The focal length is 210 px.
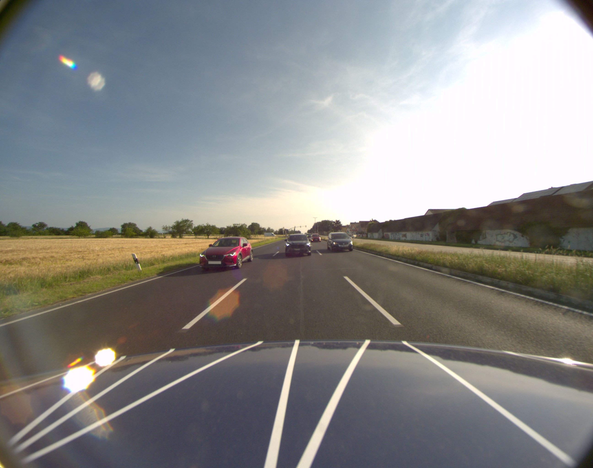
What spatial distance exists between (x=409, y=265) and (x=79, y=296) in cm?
1235

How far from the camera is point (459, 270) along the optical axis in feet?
24.1

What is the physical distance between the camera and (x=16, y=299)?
22.7 feet

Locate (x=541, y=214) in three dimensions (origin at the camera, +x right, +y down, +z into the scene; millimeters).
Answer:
(30219, -2730, 25826)

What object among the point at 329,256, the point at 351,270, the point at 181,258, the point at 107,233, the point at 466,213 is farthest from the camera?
the point at 107,233

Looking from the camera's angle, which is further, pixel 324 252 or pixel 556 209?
pixel 556 209

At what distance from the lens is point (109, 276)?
10.3 meters

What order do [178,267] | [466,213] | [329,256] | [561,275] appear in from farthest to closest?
1. [466,213]
2. [329,256]
3. [178,267]
4. [561,275]

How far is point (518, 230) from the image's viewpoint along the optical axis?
27.2 metres

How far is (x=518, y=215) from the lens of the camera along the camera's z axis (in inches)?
1121

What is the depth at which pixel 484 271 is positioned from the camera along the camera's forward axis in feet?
21.1

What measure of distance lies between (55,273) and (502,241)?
45050 millimetres

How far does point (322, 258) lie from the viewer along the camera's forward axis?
14148mm

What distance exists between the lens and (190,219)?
2752 inches

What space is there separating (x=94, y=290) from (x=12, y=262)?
14.2m

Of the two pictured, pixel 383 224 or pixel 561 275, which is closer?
pixel 561 275

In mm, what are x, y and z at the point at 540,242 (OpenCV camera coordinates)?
(28798, 675, 24706)

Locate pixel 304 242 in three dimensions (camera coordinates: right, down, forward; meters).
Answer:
(0.54, 0.49, 16.59)

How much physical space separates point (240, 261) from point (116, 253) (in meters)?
16.5

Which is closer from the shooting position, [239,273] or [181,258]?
[239,273]

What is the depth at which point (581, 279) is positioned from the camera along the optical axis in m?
4.55

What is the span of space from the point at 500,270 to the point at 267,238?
53.1 m

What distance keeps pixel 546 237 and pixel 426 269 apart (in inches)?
1075
